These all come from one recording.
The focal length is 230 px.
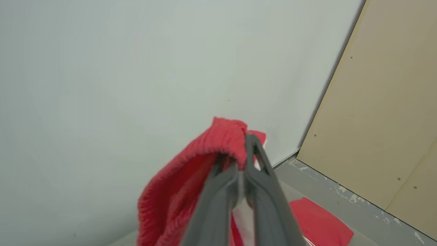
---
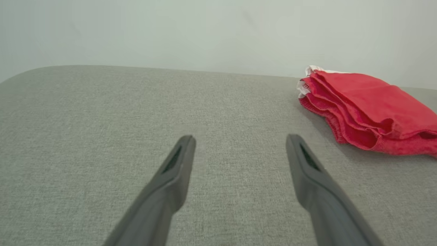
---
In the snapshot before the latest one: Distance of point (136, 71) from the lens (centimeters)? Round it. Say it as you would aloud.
Forty-two centimetres

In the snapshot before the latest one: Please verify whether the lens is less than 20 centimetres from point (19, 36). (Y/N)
N

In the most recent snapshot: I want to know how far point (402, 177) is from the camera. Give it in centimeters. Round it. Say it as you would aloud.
Twenty-three centimetres

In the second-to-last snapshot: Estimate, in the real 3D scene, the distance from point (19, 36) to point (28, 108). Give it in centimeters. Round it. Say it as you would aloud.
Ten centimetres

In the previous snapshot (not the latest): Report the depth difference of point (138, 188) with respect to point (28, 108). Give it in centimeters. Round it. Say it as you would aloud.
Twenty-two centimetres

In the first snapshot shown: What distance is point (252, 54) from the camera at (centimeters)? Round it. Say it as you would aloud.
Sixty-two centimetres

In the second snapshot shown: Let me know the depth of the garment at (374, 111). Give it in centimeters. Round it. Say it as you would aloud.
Twenty-four centimetres

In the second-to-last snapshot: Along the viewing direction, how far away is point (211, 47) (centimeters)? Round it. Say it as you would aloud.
Fifty-one centimetres

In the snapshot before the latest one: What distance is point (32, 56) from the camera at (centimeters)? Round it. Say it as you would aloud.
Thirty-one centimetres

